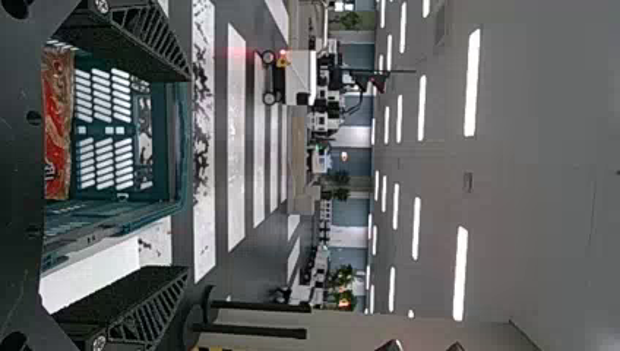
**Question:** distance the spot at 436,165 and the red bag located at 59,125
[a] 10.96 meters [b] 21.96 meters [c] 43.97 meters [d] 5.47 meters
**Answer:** d

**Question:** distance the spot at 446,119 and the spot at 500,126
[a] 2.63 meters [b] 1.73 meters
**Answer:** b

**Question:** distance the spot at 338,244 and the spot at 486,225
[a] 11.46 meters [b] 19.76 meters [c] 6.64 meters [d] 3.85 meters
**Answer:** a

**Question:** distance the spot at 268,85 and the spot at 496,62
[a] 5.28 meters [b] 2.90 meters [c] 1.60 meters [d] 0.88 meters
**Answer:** b

